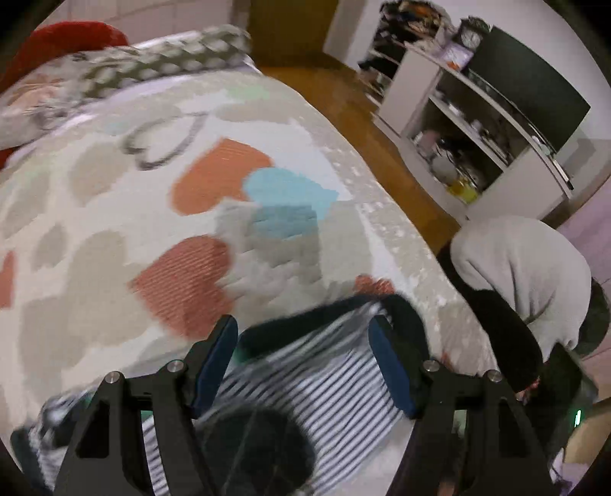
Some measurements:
What depth would a depth sensor at the camera report for the point at column 147, row 217? Roughly is fine. Don't use digits.
Answer: Nineteen centimetres
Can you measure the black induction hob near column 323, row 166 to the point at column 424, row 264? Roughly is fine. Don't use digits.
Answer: Can't see any black induction hob
How far is the quilt near column 115, row 214 from where the picture was taken? Roughly is fine. Don't use digits.
Answer: Eighteen centimetres
